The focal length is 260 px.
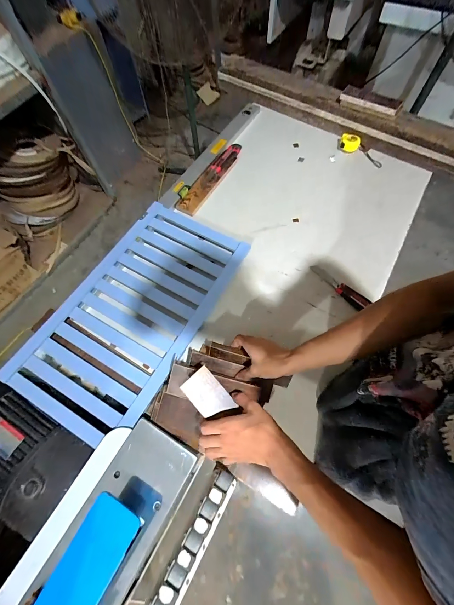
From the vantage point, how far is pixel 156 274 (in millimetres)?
707

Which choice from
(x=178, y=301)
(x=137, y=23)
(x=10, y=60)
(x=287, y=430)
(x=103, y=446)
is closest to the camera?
(x=103, y=446)

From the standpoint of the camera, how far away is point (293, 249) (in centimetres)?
75.0

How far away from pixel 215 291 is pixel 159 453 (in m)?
0.390

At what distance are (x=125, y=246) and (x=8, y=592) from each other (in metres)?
0.702

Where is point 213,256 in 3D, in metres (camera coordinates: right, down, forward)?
(-0.038, -0.130, 0.735)

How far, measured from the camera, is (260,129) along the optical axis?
0.929 m

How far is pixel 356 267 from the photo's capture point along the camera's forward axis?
2.377 ft

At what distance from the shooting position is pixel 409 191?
0.821m

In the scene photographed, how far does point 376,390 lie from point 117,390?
505mm

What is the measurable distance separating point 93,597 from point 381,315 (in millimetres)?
600

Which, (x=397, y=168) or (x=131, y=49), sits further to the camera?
(x=131, y=49)

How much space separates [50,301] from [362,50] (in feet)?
9.316

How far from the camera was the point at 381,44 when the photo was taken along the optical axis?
133.5cm

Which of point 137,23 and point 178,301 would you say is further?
point 137,23

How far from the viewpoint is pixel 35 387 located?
57.0 cm

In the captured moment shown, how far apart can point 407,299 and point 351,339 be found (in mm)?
98

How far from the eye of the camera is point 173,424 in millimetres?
530

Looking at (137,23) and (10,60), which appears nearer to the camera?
(10,60)

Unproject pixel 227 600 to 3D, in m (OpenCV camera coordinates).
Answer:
(0.002, 1.211, 1.049)

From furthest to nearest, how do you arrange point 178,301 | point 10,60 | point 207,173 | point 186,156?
point 186,156
point 10,60
point 207,173
point 178,301

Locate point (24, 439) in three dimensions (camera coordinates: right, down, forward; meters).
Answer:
(-0.447, 0.302, 0.571)

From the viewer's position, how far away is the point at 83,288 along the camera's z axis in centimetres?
66.6
